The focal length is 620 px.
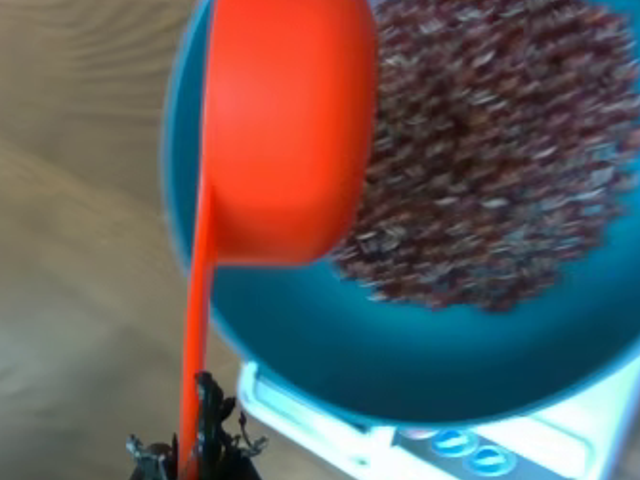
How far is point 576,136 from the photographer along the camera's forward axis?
20.6 cm

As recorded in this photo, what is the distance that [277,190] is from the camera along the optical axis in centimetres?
10.3

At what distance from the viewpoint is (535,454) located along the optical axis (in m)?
0.234

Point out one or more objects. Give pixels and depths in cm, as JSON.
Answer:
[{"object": "orange scoop", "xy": [287, 121], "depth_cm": 10.1}, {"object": "beans", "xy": [505, 121], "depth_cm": 21.4}]

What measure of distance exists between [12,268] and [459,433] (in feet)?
1.146

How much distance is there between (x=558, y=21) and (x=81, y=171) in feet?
1.000

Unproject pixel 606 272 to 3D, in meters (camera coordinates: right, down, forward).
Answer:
(0.084, 0.010, 0.201)

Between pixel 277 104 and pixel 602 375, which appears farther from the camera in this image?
pixel 602 375

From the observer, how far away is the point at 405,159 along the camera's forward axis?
0.228 metres

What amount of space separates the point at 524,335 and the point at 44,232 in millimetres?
339

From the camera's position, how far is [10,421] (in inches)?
17.20

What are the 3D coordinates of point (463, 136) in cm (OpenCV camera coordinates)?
(4.7, -3.4, 22.0)

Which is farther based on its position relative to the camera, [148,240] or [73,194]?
[73,194]

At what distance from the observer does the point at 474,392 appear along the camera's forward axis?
181 millimetres

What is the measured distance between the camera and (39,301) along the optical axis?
42.3 cm

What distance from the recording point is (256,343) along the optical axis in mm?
202

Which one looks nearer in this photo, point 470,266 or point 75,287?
point 470,266

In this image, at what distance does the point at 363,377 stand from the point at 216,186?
0.116m
